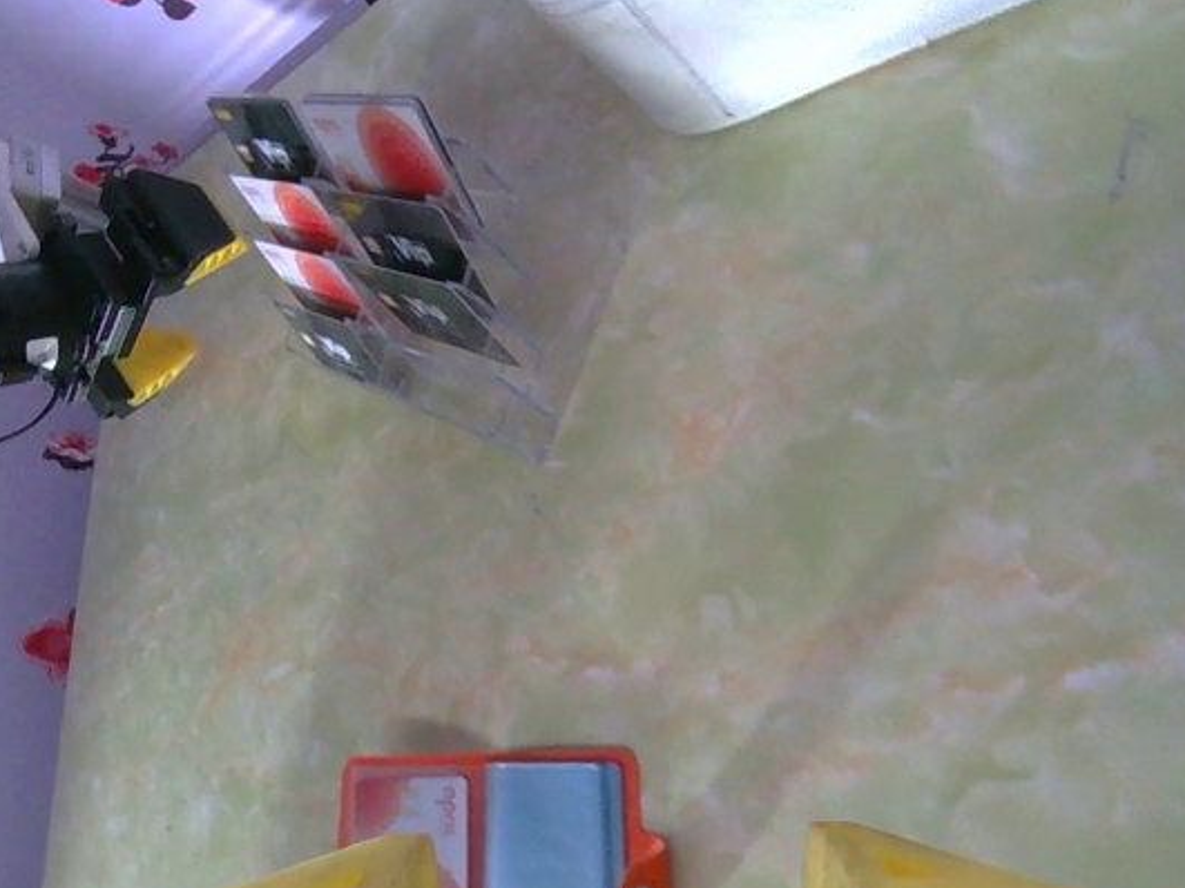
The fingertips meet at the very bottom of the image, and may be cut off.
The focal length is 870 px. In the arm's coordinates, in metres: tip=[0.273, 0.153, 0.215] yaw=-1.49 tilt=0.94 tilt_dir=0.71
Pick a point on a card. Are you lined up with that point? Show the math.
Card: pixel (382, 143)
Where the gripper would land if lowered vertically: (1068, 805)
Error right in the image ≈ -0.181 m
Error up in the image ≈ 0.248 m
Image right, in the arm's axes = (cos(yaw), sin(yaw)) = (cos(-1.49), sin(-1.49)) = (0.081, -0.997)
Image up, in the arm's axes = (-sin(yaw), cos(yaw)) = (0.997, 0.081)
Move = error right × image right + error up × image up = -0.181 × (0.081, -0.997) + 0.248 × (0.997, 0.081) = (0.233, 0.201) m
Goal = tip + move = (0.273, 0.153) + (0.233, 0.201) = (0.506, 0.354) m
Length of the move = √(0.233² + 0.201²) = 0.308 m
Lined up (within 0.02 m)? 0.308 ≥ 0.02, so no
